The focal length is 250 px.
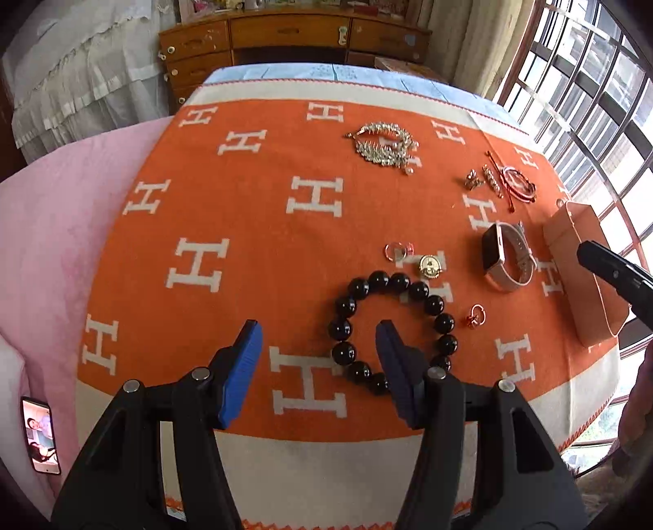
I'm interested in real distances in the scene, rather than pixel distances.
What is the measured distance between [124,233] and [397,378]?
24.7cm

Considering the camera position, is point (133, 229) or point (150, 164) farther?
point (150, 164)

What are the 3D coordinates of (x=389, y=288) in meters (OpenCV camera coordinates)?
(0.049, 0.023, 0.171)

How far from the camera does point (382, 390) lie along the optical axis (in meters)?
0.135

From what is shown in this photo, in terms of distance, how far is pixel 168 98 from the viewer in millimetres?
937

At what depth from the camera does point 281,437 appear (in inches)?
4.89

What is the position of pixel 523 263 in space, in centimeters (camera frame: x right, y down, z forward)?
(19.8, 0.8, 18.4)

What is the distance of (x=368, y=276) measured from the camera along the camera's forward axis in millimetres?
180

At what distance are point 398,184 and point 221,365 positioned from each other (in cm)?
21.5

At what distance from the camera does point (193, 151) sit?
239 millimetres

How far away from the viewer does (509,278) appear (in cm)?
16.4

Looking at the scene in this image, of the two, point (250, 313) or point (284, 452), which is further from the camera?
point (250, 313)

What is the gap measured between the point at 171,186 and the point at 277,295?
16.0cm

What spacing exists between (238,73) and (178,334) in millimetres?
452

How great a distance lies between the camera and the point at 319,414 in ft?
0.437

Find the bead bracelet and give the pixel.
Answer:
(340, 330)

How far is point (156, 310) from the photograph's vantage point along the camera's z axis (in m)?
0.156

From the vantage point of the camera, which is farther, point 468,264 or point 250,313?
point 468,264
